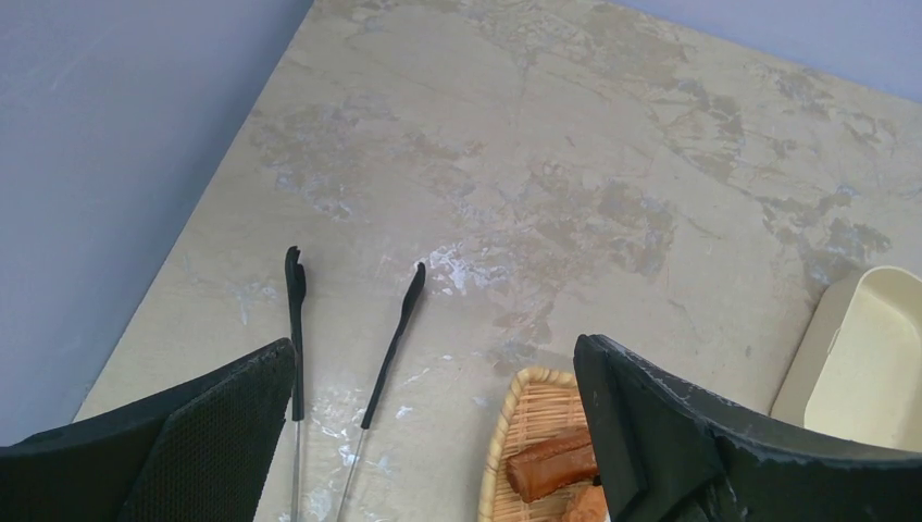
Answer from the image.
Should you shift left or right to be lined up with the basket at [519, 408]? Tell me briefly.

With respect to the fingers, the basket at [519, 408] is located on the right.

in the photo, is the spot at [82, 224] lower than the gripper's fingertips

No.

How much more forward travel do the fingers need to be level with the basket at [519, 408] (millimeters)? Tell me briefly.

The approach depth from the fingertips to the basket at [519, 408] is about 61 mm.

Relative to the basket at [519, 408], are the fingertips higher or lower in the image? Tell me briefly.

In the image, the fingertips appear higher than the basket at [519, 408].

